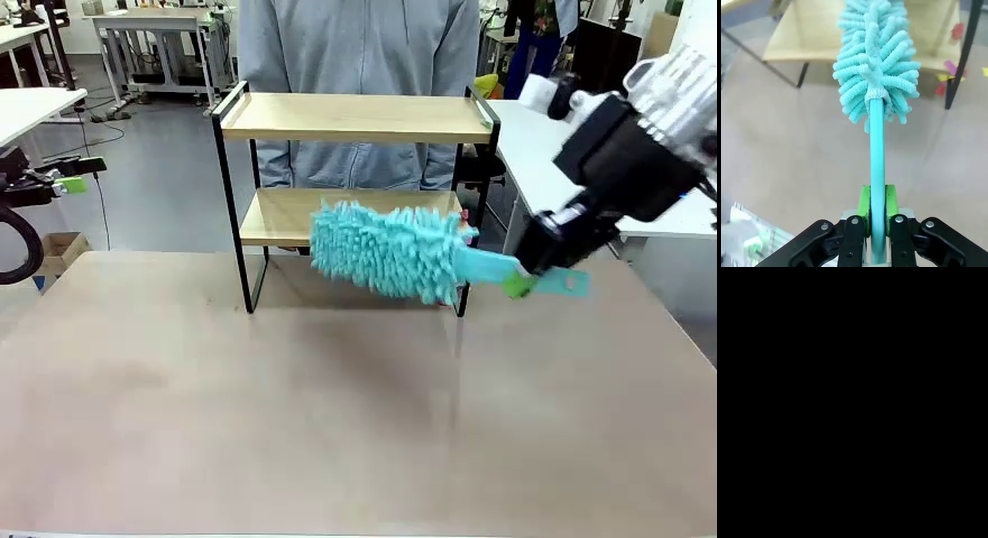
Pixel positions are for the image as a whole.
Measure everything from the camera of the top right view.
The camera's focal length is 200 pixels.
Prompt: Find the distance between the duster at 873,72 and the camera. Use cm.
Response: Its depth is about 13.4 cm.

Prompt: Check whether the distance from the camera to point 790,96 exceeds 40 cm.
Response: Yes

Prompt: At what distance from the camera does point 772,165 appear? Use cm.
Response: Estimated at 52.2 cm.

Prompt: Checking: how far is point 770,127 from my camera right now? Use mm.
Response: Maybe 549 mm.

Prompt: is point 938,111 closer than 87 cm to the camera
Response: Yes

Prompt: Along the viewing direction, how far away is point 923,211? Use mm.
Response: The depth is 389 mm.

